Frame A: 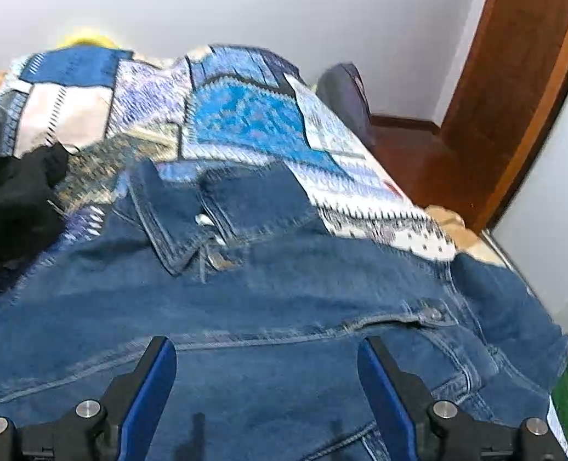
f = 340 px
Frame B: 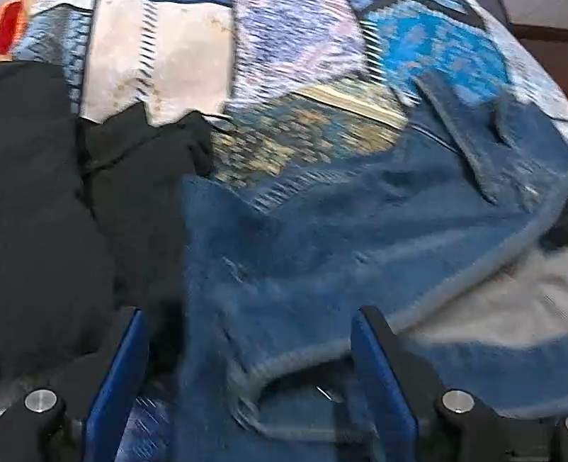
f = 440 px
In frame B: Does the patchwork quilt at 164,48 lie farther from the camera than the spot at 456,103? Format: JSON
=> {"value": true}
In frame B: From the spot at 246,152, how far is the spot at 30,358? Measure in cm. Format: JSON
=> {"value_cm": 22.2}
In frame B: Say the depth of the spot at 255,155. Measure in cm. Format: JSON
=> {"value_cm": 33.4}
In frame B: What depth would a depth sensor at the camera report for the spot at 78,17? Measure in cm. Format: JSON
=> {"value_cm": 39.4}
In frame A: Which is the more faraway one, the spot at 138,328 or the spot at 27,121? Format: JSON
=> {"value": "spot at 27,121"}
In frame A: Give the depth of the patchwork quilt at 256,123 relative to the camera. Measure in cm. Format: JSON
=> {"value_cm": 57.2}
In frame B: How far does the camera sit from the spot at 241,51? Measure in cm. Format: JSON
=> {"value_cm": 48.0}
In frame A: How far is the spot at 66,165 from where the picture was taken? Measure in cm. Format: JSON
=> {"value_cm": 37.8}
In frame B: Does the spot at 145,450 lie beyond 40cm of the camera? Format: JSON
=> {"value": false}
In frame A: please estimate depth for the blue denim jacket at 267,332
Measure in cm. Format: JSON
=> {"value_cm": 23.2}
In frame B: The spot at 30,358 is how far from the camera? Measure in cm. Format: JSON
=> {"value_cm": 18.5}
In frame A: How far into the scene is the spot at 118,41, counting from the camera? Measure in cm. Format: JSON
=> {"value_cm": 114.1}
